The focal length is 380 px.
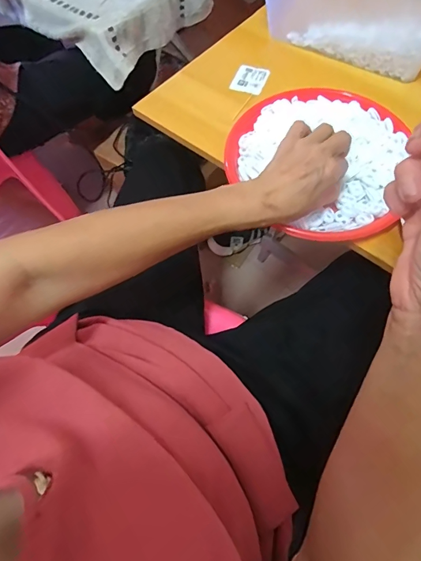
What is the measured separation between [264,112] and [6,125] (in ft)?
1.648

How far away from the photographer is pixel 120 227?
32.7 cm

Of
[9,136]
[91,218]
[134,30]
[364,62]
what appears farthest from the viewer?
[9,136]

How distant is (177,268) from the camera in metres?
0.576

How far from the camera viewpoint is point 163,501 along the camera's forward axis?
0.242m

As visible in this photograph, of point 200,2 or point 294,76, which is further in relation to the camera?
point 200,2

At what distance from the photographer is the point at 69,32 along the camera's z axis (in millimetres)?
645

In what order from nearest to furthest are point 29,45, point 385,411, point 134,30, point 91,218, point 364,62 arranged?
point 385,411 → point 91,218 → point 364,62 → point 134,30 → point 29,45

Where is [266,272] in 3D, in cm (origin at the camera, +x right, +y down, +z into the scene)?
(14.5, -2.2, 95.4)

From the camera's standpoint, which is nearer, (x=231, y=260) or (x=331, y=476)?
(x=331, y=476)

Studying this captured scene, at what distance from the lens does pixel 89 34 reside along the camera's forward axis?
0.627 metres

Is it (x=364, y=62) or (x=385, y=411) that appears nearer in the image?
(x=385, y=411)

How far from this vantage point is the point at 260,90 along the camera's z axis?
539 millimetres

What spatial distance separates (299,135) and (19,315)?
0.309 m

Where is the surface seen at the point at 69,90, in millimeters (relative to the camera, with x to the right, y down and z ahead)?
(-271, -370, 728)

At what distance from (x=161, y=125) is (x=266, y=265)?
514 millimetres

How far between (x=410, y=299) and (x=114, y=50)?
2.122 ft

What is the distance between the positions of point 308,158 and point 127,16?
0.501 m

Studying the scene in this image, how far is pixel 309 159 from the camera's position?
36.2 cm

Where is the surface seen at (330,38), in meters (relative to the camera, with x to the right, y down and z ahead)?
(0.182, -0.367, 0.526)

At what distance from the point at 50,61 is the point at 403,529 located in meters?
0.869

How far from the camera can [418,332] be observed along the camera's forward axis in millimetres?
192

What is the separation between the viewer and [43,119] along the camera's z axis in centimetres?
73.7
